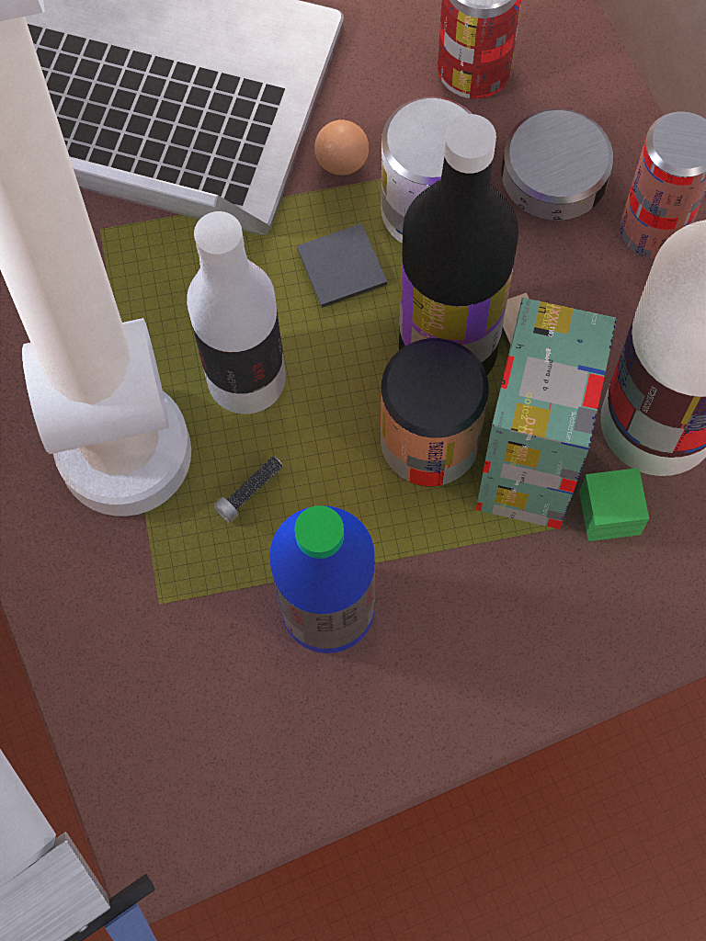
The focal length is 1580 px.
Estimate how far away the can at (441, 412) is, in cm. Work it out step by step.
True size ≈ 7.1 cm
Edge pixels: (381, 412), (484, 412)
Apparent size = 484 - 381 = 103 px
Distance from the camera = focal length · true size / apparent size = 1580 · 7.1 / 103 = 108.9 cm
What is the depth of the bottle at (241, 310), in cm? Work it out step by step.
True size ≈ 5.8 cm
Edge pixels: (191, 323), (275, 302)
Apparent size = √((275 - 191)² + (323 - 302)²) = 87 px
Distance from the camera = focal length · true size / apparent size = 1580 · 5.8 / 87 = 105.3 cm
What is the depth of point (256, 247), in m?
1.243
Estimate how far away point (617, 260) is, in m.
1.236
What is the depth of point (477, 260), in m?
1.012
